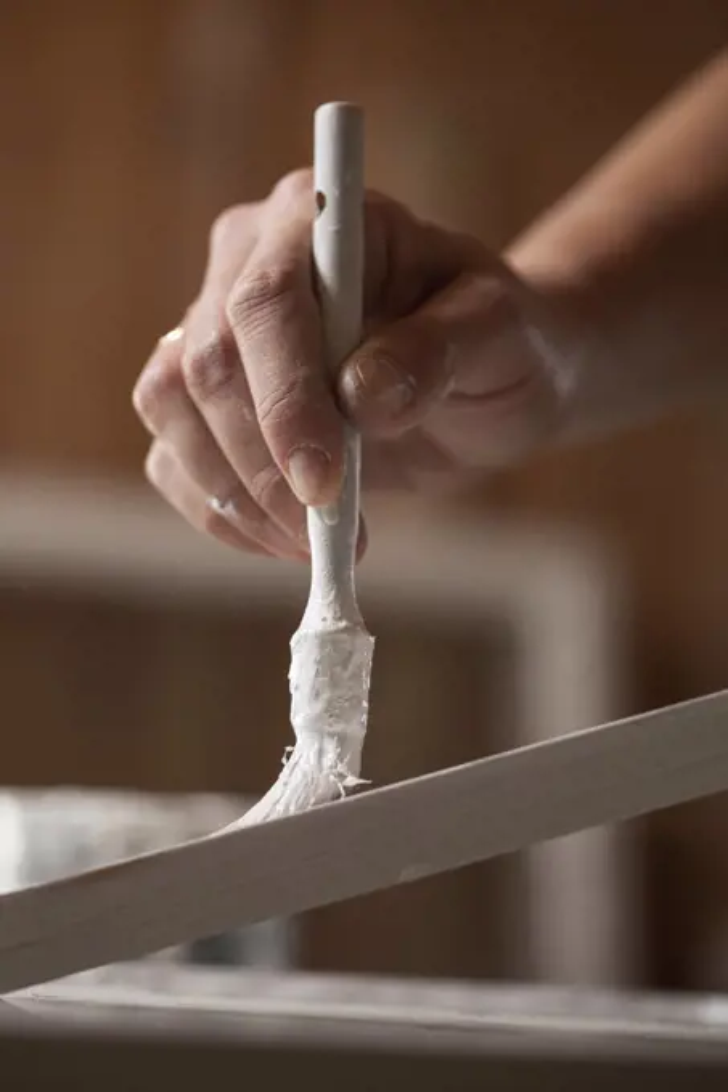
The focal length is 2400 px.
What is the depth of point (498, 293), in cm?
76.9
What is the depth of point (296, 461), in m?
0.667
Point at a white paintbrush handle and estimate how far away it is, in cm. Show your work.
Position in the image: (336, 344)
Opposite edges: (336, 619), (341, 103)
Apparent size = √((341 − 336)² + (619 − 103)²) = 516 px
Real size ≈ 14.4 cm
Distance = focal length × real size ÷ apparent size = 2400 × 14.4 ÷ 516 = 67.0 cm
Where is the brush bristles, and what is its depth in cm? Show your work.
Position in the image: (322, 723)
Opposite edges: (296, 813), (349, 627)
Apparent size = √((349 − 296)² + (813 − 627)²) = 193 px
Real size ≈ 5.3 cm
Distance = focal length × real size ÷ apparent size = 2400 × 5.3 ÷ 193 = 65.9 cm
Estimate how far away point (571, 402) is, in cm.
84.7
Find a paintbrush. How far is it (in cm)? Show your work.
Position in the image: (333, 527)
Opposite edges: (314, 803), (346, 103)
Apparent size = √((346 − 314)² + (803 − 103)²) = 701 px
Real size ≈ 19.4 cm
Distance = focal length × real size ÷ apparent size = 2400 × 19.4 ÷ 701 = 66.4 cm
